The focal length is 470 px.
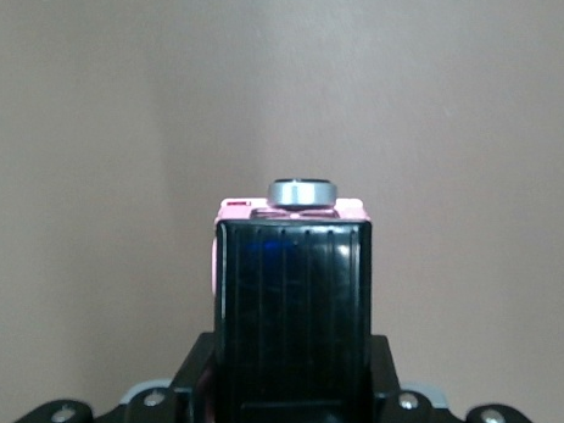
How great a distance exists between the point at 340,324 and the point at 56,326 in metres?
0.215

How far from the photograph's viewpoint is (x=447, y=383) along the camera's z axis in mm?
299

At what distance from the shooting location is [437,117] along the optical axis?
283 mm

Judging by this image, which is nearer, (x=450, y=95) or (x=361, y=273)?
(x=361, y=273)

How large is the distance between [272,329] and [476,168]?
0.676 ft

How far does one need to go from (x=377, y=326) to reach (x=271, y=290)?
177 mm

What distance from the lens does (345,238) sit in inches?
5.27

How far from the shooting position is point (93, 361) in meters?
0.290

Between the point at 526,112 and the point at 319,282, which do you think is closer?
the point at 319,282

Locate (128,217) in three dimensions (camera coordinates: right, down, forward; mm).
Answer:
(-88, 3, 282)

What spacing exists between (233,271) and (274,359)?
2.7 centimetres

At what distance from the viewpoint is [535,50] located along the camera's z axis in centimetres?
28.1

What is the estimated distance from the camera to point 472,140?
285 mm

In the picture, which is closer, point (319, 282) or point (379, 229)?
point (319, 282)

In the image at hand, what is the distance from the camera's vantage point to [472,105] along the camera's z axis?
283mm

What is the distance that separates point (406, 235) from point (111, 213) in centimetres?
17.6

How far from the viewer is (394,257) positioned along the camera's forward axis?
0.290 m

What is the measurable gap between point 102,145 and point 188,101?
0.179ft

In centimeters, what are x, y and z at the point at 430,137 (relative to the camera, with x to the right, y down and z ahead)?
(9.2, -4.6, 28.4)

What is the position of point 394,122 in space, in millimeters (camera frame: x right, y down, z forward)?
(69, -55, 282)

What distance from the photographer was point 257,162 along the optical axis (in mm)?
280
